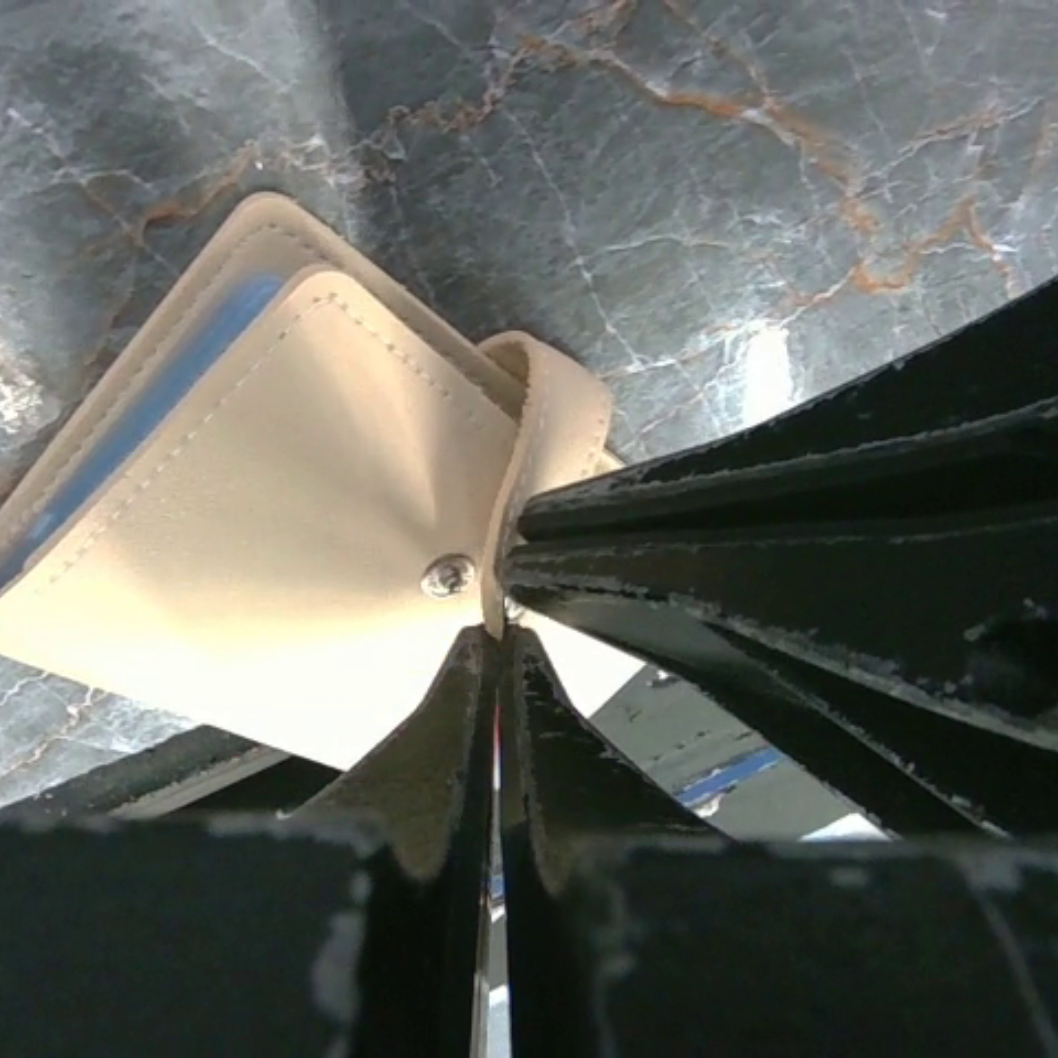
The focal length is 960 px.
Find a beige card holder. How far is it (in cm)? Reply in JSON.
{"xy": [219, 596], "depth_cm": 14.1}
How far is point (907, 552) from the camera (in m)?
0.084
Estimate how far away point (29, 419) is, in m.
0.131
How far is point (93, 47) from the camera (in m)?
0.108
